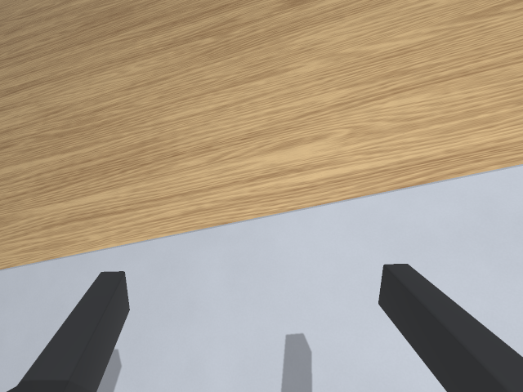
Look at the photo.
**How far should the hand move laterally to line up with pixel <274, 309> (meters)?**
Right by 0.019 m.

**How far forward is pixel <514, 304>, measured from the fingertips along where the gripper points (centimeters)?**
3.6 cm.

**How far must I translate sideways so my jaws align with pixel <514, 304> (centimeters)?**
Right by 12.3 cm.

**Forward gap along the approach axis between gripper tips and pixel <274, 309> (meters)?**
0.057 m.

